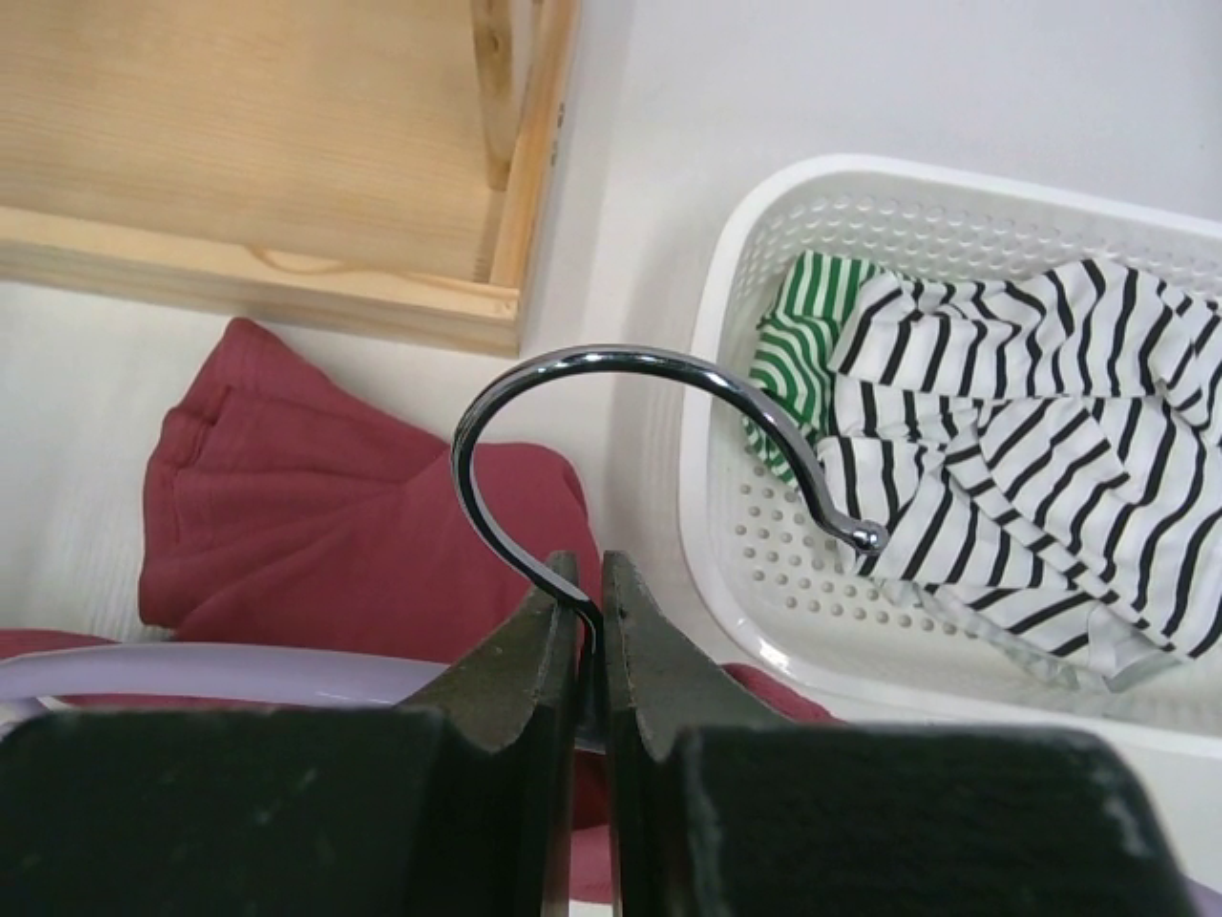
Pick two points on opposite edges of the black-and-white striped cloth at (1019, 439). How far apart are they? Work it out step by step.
True span: about 18.4 cm
Edge pixels: (1019, 283), (1019, 654)
Span in pixels = 654 - 283 = 371 px
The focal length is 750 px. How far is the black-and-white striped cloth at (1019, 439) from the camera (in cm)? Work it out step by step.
Distance from the camera = focal length * true span / span in pixels = 750 * 18.4 / 371 = 37.2 cm
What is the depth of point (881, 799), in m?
0.03
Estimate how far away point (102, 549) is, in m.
0.35
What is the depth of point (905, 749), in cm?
3.3
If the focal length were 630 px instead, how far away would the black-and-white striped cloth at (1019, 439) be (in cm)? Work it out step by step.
Distance from the camera = focal length * true span / span in pixels = 630 * 18.4 / 371 = 31.2 cm
